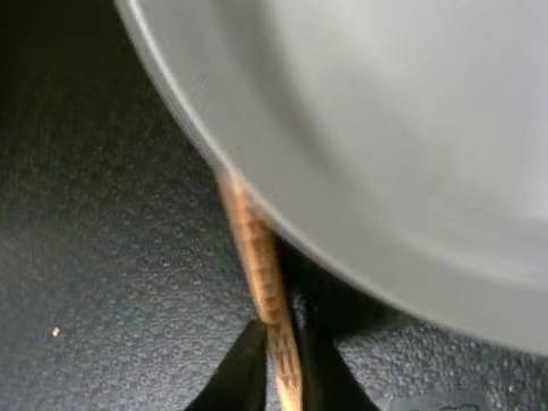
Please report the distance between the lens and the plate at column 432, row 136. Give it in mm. ~78 mm
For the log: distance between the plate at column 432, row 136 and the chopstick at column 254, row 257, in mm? ~47 mm
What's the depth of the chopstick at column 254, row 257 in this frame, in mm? ~86 mm
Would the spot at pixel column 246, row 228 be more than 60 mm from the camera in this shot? yes
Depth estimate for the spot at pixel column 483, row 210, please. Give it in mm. ~78 mm
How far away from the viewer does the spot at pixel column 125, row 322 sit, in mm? ~105 mm
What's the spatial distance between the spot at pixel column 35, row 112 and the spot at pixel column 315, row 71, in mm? ~73 mm
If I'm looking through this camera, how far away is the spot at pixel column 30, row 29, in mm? ~93 mm
